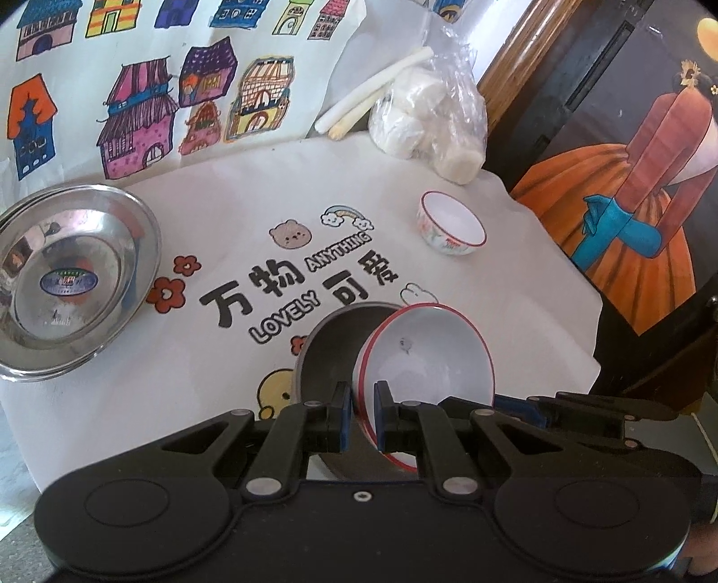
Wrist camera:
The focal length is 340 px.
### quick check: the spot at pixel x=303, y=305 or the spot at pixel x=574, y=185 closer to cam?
the spot at pixel x=303, y=305

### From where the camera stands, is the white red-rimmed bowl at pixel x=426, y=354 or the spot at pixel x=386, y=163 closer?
the white red-rimmed bowl at pixel x=426, y=354

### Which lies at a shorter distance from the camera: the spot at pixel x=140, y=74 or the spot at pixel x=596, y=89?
the spot at pixel x=140, y=74

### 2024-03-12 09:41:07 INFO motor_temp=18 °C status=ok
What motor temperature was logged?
18 °C

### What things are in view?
Gripper, two bowls, dark round dish, metal basin, plastic bag, house drawings, painting of a figure in an orange skirt

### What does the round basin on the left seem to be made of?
Shiny metal

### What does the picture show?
A black gripper holds a white bowl with a red rim over a dark round dish on a table with a cartoon-printed cover, with a metal basin, a smaller bowl and a plastic bag nearby.

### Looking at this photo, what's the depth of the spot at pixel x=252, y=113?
30.7 centimeters

